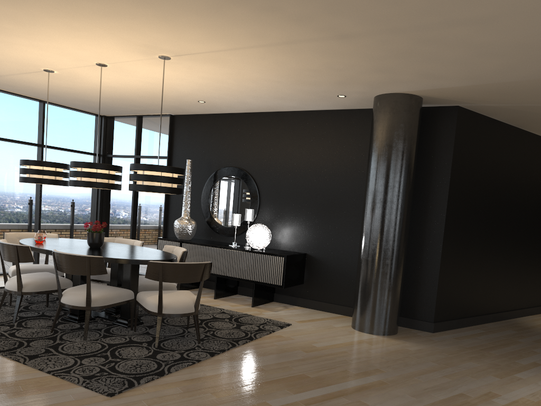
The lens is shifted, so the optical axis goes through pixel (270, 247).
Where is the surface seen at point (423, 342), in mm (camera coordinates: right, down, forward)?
(1720, 1063, 5245)

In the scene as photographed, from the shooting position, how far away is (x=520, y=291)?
708cm

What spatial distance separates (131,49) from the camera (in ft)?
14.5

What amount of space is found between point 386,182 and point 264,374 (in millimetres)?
2647

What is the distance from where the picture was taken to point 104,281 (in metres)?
5.52

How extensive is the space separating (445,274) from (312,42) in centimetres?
332

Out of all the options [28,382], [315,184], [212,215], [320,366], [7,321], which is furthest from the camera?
[212,215]

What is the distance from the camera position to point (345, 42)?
3.75 metres

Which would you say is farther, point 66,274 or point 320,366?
point 66,274

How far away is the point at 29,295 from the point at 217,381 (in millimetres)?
3466

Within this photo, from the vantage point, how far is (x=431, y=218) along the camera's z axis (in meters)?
5.68

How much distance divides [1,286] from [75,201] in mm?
2207

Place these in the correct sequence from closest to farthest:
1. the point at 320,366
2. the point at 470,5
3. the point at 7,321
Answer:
the point at 470,5 < the point at 320,366 < the point at 7,321

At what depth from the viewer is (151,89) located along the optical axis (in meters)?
5.97

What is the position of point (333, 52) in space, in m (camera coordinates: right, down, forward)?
(0.54, -1.68, 4.01)

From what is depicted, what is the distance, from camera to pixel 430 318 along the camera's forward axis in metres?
5.73

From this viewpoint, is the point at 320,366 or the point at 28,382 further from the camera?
the point at 320,366

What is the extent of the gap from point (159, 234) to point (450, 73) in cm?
521

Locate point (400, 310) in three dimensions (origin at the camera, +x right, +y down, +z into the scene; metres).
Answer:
(1.54, 0.74, 5.53)

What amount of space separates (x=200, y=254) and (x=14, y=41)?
133 inches

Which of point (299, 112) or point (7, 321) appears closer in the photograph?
point (7, 321)

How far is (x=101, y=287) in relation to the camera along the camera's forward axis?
461 cm

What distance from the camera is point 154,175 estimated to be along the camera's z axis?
14.4 ft
